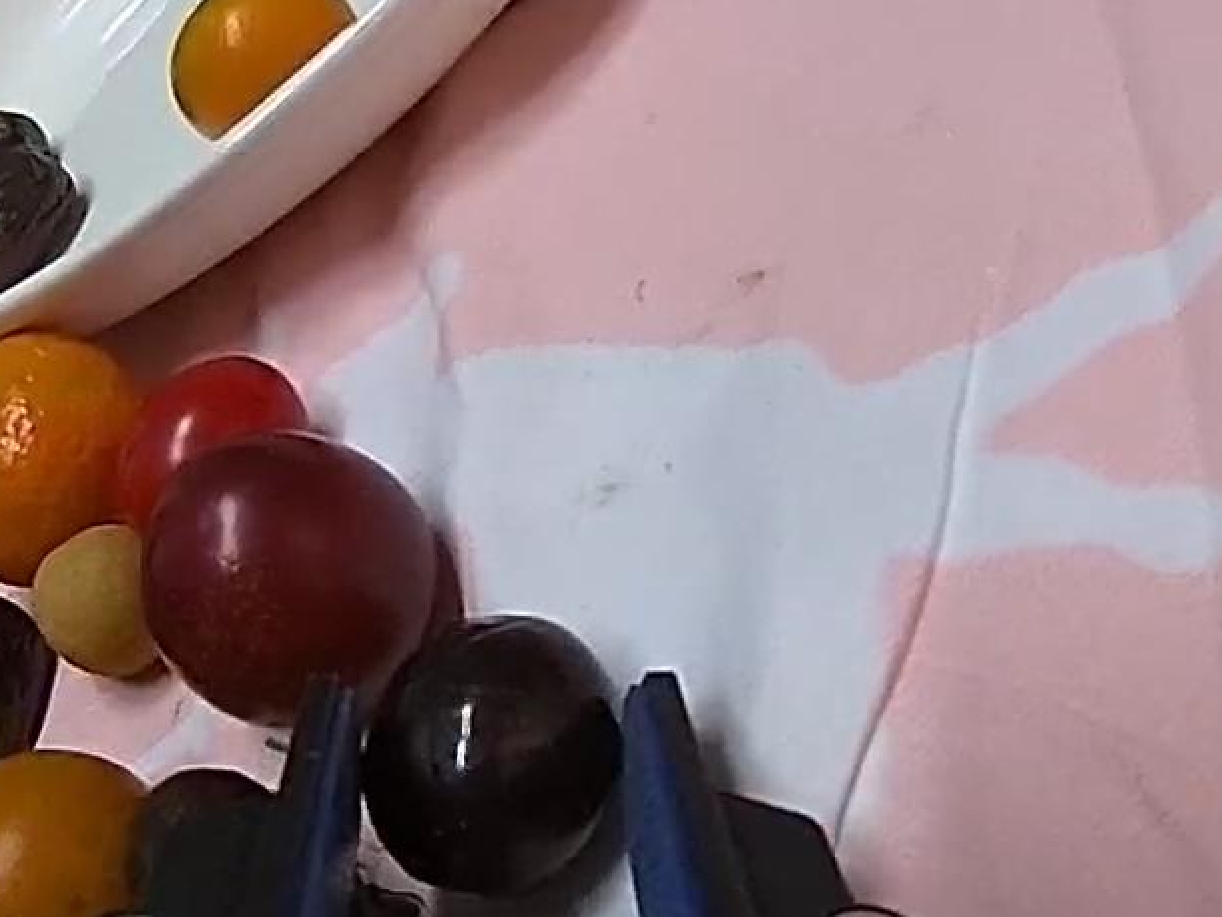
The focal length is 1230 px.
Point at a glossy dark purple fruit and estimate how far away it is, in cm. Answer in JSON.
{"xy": [489, 768], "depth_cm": 11.3}
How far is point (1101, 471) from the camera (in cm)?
11.6
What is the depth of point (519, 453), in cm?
16.8
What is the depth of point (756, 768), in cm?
12.3
